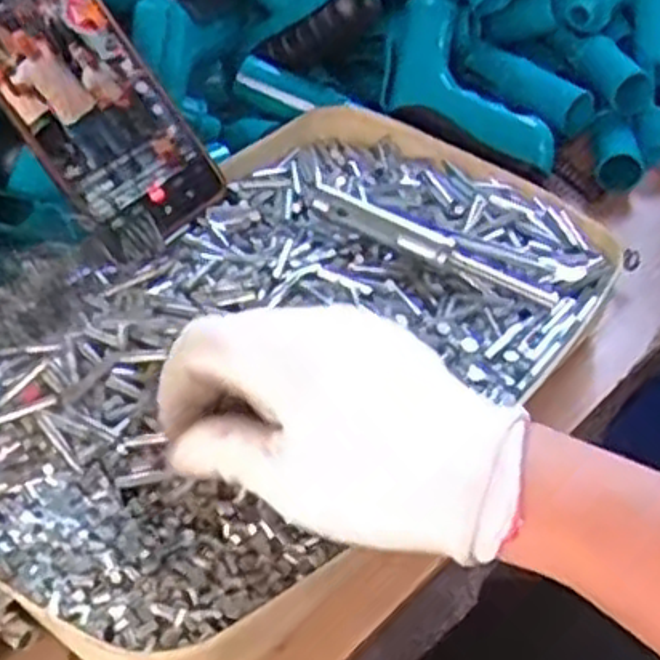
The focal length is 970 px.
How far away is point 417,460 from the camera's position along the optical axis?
0.32 meters

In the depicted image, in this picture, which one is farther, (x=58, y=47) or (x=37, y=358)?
(x=58, y=47)

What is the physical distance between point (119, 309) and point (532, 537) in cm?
21.7

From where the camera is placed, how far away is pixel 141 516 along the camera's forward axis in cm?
36.8

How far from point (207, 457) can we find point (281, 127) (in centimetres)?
29.9

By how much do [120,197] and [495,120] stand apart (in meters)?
0.24

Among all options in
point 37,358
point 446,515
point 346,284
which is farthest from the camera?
point 346,284

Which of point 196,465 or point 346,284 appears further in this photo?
point 346,284

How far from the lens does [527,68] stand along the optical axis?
62.4cm

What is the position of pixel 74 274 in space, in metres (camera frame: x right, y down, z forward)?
(-0.123, -0.027, 0.472)

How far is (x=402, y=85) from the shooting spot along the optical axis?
0.63 meters

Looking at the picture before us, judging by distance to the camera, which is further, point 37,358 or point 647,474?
point 37,358

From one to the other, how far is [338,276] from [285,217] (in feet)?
0.26

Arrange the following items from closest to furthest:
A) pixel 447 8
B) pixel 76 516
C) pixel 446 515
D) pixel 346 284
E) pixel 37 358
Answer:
1. pixel 446 515
2. pixel 76 516
3. pixel 37 358
4. pixel 346 284
5. pixel 447 8

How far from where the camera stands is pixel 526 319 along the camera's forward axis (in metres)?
0.47

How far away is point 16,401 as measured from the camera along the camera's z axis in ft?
1.32

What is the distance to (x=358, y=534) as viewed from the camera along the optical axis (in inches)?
12.43

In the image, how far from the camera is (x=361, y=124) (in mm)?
590

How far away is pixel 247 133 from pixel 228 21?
7.4 cm

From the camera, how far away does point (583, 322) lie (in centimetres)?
45.7

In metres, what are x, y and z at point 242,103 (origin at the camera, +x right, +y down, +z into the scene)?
(-0.054, -0.142, 0.609)

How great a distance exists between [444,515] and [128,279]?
0.22m

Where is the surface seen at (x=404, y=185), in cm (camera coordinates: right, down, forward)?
(4.2, -8.2, 54.6)
